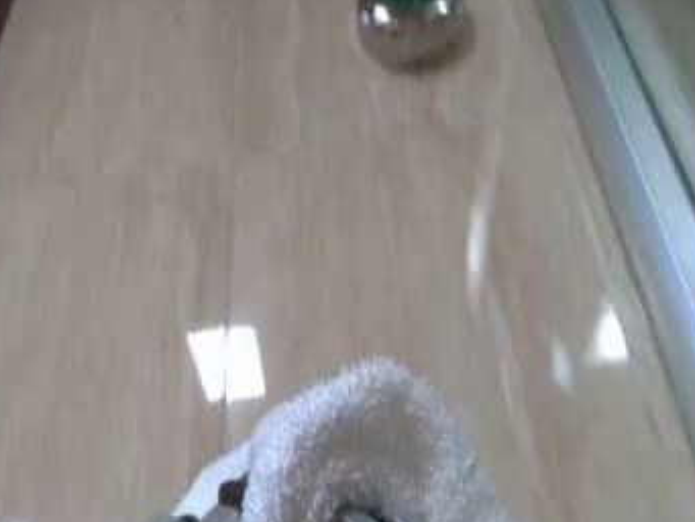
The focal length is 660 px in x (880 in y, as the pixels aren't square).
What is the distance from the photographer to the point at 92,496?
35.8 cm

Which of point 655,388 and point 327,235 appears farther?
point 327,235

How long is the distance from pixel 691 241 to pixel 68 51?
0.498 meters

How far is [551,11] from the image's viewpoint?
1.750 feet

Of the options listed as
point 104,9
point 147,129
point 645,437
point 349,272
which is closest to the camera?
point 645,437

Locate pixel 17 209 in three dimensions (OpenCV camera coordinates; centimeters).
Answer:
(-25.7, -3.1, 48.3)

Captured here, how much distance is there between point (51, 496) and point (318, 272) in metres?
0.193

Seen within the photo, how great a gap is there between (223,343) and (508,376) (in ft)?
0.550

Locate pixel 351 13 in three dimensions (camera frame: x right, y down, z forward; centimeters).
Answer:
(0.1, -15.8, 57.4)

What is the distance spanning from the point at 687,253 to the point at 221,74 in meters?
0.347

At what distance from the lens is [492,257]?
42.8 centimetres

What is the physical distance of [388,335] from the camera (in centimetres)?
40.2

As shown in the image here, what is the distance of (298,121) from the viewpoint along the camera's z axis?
0.509 m

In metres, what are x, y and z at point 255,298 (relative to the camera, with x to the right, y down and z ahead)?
(-0.060, 0.018, 0.424)

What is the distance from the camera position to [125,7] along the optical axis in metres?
0.608

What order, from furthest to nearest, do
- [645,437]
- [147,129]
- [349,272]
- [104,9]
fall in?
1. [104,9]
2. [147,129]
3. [349,272]
4. [645,437]

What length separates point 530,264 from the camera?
0.424 meters

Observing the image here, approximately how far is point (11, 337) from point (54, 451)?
84 mm

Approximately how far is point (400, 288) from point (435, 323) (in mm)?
28

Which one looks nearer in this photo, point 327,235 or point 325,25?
point 327,235

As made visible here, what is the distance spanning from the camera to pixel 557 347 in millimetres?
391

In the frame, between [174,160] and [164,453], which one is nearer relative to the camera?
[164,453]

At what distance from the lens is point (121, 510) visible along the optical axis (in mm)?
353
